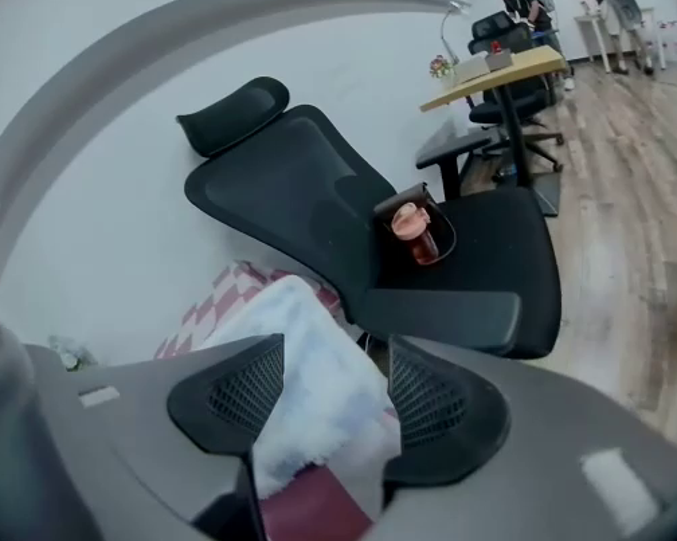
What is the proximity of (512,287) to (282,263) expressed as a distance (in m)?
0.654

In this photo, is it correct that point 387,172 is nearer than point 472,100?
Yes

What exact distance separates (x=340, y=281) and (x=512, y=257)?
1.411 ft

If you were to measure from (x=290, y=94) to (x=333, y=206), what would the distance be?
1.556 ft

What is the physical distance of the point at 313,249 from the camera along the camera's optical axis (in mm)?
485

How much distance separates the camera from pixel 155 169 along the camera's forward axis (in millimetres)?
398

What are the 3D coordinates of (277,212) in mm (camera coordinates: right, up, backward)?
(-145, 135, -450)

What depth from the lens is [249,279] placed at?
36.2 cm

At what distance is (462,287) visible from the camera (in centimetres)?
45.4

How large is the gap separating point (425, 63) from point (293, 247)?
1.585 meters

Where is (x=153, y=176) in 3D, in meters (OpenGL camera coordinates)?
(-0.522, 0.246, -0.401)

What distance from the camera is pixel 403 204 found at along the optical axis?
1.633ft

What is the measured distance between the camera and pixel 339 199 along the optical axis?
54.8cm

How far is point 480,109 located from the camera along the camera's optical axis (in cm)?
92.1

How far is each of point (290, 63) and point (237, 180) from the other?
0.569m

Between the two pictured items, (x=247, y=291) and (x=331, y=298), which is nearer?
(x=247, y=291)

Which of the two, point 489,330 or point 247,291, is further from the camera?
point 247,291

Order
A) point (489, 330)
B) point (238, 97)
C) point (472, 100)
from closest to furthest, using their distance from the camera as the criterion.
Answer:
1. point (489, 330)
2. point (238, 97)
3. point (472, 100)

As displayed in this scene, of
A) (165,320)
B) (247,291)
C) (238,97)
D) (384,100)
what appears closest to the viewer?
(247,291)

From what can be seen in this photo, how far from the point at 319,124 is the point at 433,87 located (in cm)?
113.1

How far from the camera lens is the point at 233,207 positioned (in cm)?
39.6

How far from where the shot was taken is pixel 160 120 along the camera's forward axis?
0.360 m

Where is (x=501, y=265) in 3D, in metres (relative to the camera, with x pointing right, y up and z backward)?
(0.390, 0.001, -0.413)
